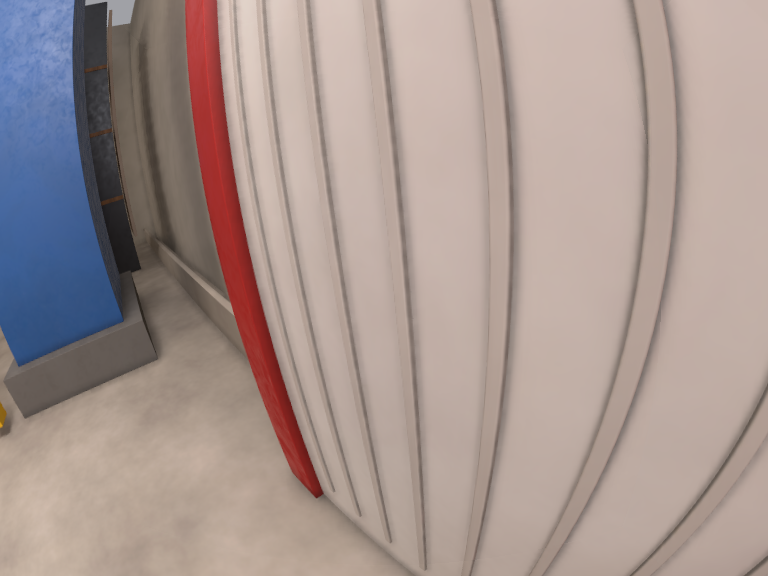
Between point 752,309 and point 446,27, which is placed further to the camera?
point 446,27

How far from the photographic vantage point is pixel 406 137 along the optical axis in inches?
7.48

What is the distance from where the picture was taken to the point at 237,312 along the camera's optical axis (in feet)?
1.715

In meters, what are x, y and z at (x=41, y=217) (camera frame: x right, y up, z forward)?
(-1.229, 0.253, 0.822)

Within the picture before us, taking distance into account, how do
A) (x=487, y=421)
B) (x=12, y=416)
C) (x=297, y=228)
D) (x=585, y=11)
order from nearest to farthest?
(x=585, y=11)
(x=487, y=421)
(x=297, y=228)
(x=12, y=416)

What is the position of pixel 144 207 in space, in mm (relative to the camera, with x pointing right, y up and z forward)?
(-3271, 1099, 3968)

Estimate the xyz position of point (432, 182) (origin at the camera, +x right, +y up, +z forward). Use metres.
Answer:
(0.027, 0.058, 0.188)

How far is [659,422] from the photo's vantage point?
12.6cm

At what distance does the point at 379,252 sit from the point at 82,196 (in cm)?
132.5

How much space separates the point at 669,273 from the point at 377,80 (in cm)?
18.1

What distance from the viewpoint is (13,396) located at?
0.757 metres

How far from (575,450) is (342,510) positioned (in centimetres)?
57.6

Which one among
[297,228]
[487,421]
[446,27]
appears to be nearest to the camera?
[446,27]

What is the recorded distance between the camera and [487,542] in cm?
26.7

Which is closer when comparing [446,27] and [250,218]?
[446,27]

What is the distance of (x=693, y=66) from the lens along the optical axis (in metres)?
0.073

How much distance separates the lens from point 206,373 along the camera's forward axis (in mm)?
1097

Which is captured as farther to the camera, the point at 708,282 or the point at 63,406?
the point at 63,406

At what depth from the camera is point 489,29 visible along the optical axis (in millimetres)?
124

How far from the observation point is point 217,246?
1.621ft

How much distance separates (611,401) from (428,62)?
0.641 feet

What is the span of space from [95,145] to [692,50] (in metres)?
3.400

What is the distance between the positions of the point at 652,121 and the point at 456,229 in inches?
4.55
